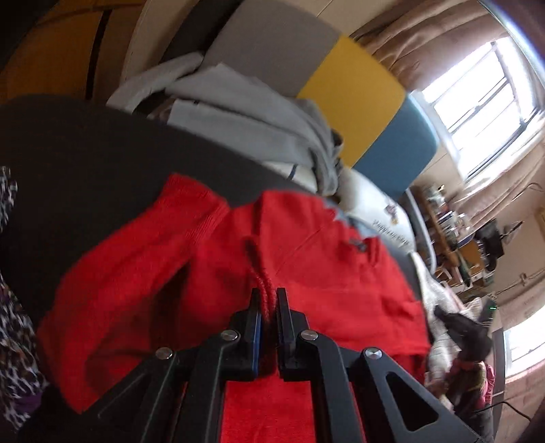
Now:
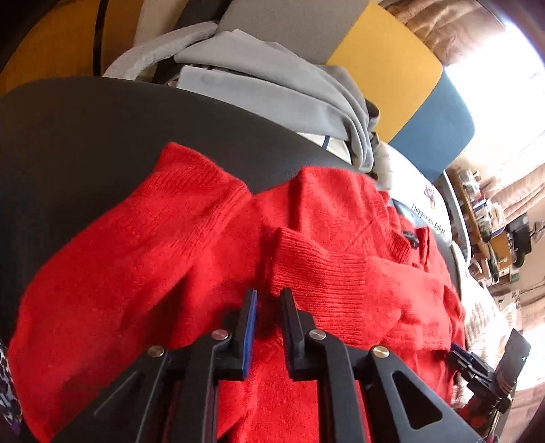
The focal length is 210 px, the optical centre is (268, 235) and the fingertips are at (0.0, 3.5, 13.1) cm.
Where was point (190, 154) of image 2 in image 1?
[189, 180]
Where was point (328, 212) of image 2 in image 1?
[281, 225]
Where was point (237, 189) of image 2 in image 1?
[221, 204]
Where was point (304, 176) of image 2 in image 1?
[264, 197]
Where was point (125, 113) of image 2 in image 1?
[131, 145]
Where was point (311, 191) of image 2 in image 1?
[269, 209]
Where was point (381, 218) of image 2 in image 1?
[328, 229]
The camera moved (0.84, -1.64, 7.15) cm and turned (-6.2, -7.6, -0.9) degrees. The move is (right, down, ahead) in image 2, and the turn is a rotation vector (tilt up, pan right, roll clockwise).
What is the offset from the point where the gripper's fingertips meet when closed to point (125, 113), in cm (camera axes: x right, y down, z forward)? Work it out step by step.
Match in image 1: (131, 145)
Lens distortion: too large to triangulate
Depth ≈ 15.3 cm
Right of the camera ≈ -15.0 cm
Down from the camera ≈ -12.8 cm
From the fingertips = (right, down, depth) - fingertips = (-15.0, -12.8, 15.3) - (0.0, 3.5, 13.1) = (-15.0, -16.3, 2.2) cm
Would closing now pinch that exact spot? no
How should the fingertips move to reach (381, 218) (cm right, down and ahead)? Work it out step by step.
Match in image 1: (328, 229)
Lens distortion: too large to triangulate
Depth ≈ 20.7 cm
Right of the camera ≈ 12.4 cm
Down from the camera ≈ -1.8 cm
From the fingertips = (right, down, depth) - fingertips = (12.4, -1.8, 20.7) - (0.0, 3.5, 13.1) = (12.4, -5.3, 7.6) cm
Would closing now pinch that exact spot? no
